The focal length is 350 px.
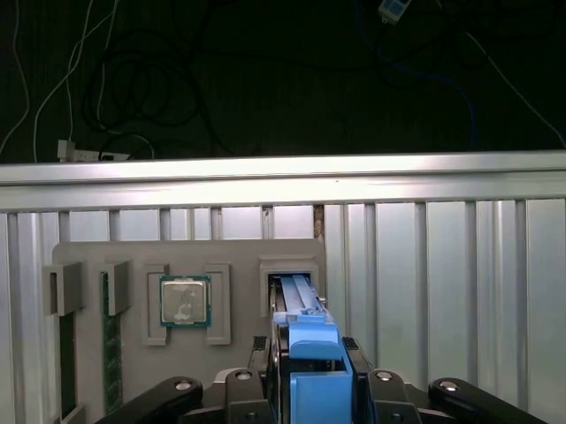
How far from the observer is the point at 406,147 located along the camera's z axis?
1093 millimetres

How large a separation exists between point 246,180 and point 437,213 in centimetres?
15.1

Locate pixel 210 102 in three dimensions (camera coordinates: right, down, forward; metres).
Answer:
(-0.225, -0.359, 1.090)

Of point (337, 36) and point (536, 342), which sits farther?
point (337, 36)

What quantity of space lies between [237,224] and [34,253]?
0.16 metres

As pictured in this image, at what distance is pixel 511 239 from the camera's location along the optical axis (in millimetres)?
274

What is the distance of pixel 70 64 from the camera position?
43.33 inches

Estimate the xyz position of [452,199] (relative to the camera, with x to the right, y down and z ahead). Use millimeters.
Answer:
(133, -14, 273)

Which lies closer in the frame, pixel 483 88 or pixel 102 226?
pixel 102 226

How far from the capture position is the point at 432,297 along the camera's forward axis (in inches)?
10.79

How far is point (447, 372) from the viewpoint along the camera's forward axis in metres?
0.28

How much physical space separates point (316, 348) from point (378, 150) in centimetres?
104.7

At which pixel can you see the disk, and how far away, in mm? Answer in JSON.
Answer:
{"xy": [315, 332], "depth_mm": 120}

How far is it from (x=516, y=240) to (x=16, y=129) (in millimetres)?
1360

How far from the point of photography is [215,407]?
0.10 meters

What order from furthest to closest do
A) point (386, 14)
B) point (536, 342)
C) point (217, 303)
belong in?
point (386, 14) > point (536, 342) > point (217, 303)

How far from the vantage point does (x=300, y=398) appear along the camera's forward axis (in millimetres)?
108

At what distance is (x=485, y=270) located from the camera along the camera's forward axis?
274 millimetres

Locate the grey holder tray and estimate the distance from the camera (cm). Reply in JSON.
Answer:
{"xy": [239, 257], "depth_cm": 26.4}
